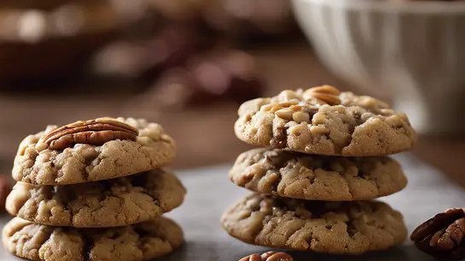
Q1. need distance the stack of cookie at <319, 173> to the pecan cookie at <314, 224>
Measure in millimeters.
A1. around 19 millimeters

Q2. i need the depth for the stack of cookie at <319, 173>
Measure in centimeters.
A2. around 48.2 centimeters

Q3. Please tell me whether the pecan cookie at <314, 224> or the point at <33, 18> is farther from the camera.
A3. the point at <33, 18>

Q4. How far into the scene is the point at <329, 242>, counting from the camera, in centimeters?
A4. around 48.3 centimeters

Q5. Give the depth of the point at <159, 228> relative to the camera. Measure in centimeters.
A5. around 49.9 centimeters

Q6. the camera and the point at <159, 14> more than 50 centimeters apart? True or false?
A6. true

